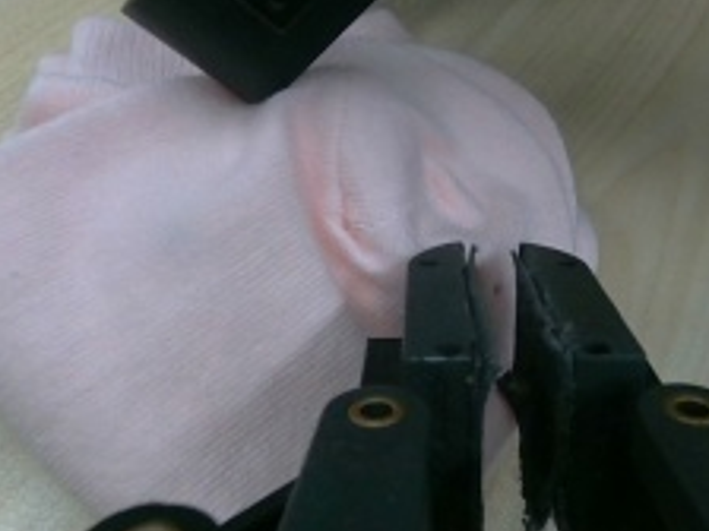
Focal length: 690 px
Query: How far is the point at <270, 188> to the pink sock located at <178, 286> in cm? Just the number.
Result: 1.9
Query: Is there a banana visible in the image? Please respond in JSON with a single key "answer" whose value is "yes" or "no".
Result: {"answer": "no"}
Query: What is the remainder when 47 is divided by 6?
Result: The remainder is 5.
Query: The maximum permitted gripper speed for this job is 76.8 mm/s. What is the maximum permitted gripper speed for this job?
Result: The maximum permitted gripper speed is 76.8 mm/s.
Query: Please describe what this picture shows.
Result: The picture shows a close view of black gripper fingers positioned over a crumpled, pale pink piece of fabric on a light wooden surface.
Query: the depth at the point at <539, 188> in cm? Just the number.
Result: 10.8
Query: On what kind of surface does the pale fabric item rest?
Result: The pale fabric item rests on a light wood-grain surface.
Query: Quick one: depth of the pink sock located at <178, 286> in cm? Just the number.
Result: 9.5
